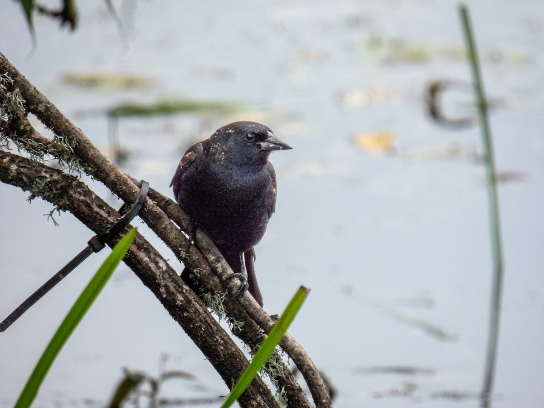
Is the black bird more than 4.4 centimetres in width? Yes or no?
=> yes
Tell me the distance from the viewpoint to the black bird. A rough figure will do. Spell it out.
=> seventy-eight centimetres
